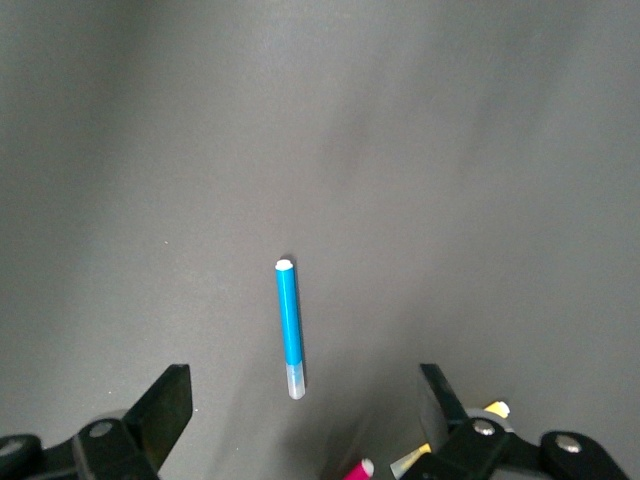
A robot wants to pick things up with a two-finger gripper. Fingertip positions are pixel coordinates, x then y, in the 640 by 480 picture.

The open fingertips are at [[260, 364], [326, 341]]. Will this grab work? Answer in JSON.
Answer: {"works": true}

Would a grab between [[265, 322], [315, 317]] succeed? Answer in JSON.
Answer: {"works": true}

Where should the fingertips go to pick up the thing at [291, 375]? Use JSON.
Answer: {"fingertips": [[271, 331], [310, 327]]}

